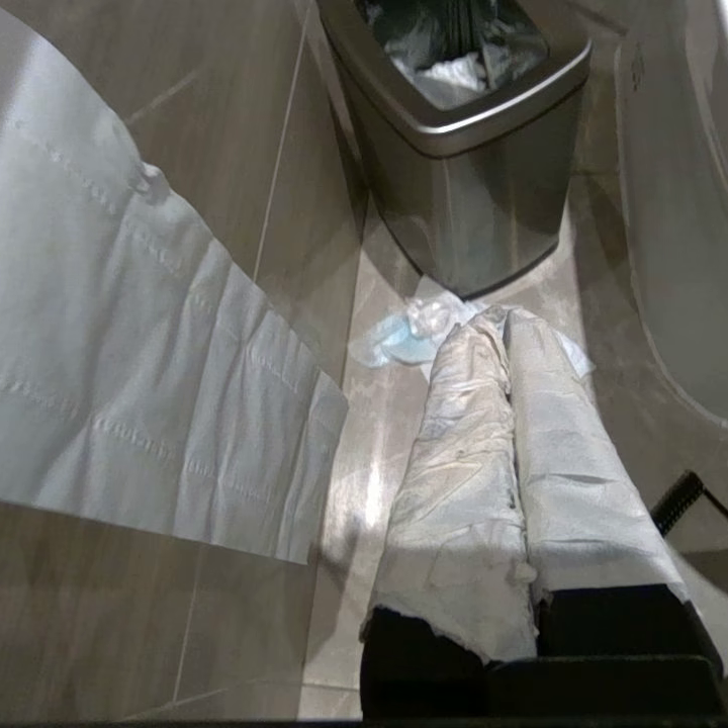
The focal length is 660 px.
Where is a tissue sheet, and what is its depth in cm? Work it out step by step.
Pixel: (47, 360)
Edge pixels: (23, 503), (87, 83)
Size in the image = √((87 − 23)² + (503 − 83)²) = 425 px
Physical size ≈ 10.3 cm
Distance = focal length × physical size ÷ size in the image = 660 × 10.3 ÷ 425 = 16.0 cm
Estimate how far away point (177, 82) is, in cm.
37.8
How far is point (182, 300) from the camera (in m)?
0.21
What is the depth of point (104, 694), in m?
0.34
